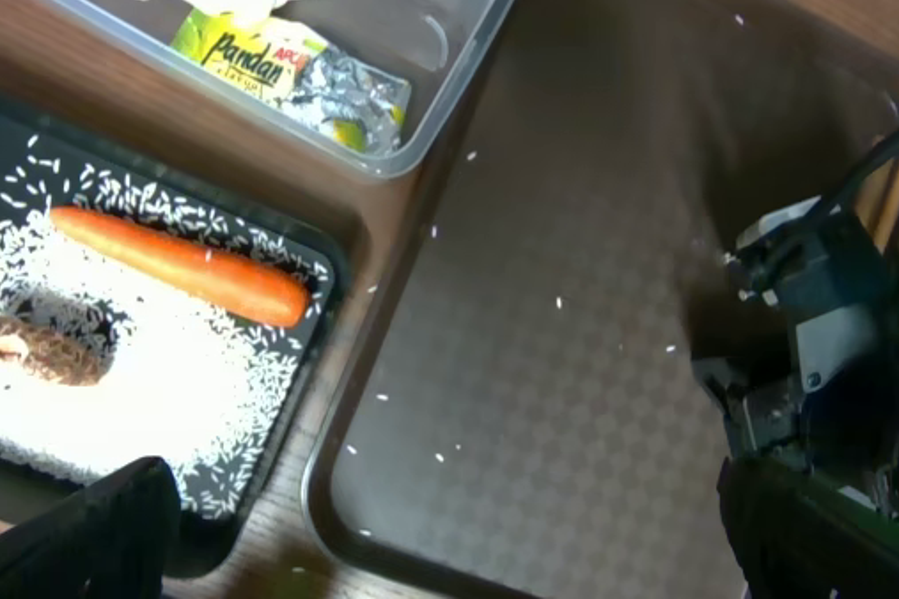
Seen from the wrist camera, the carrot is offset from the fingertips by 11.9 cm to the left.
